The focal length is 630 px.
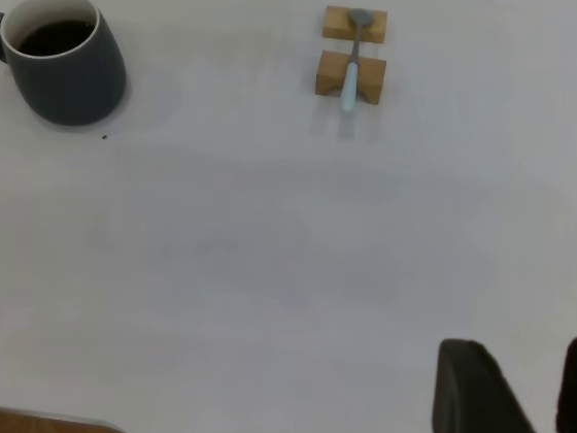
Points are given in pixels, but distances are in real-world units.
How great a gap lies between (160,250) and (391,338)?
0.647ft

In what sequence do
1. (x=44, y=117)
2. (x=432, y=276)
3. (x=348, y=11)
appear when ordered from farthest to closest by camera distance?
(x=348, y=11), (x=44, y=117), (x=432, y=276)

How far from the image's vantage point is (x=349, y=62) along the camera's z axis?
581 mm

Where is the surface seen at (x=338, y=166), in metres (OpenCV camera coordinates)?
(0.044, -0.045, 0.558)

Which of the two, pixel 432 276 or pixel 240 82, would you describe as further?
pixel 240 82

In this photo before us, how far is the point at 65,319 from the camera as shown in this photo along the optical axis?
48.2 centimetres

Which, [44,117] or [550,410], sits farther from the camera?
[44,117]

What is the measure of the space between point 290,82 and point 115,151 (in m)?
0.18

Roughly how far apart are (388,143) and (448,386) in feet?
1.57

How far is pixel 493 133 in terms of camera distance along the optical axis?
0.58 m

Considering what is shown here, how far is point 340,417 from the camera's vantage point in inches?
17.88

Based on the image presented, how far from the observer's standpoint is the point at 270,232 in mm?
524

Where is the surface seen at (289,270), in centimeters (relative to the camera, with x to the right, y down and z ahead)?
(0.0, 4.4, 50.8)

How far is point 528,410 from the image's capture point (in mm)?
461

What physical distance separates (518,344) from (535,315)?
29mm

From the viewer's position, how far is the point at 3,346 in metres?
0.47

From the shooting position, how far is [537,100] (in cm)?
60.0

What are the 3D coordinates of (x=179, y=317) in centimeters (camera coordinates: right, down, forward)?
(-8.4, 7.8, 48.6)

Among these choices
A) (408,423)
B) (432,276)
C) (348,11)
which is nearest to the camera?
(408,423)

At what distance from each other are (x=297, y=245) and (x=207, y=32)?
25.4 centimetres

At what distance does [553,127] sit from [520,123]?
0.03 m

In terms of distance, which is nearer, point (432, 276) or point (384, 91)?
point (432, 276)

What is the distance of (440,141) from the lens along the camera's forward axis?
0.57 m
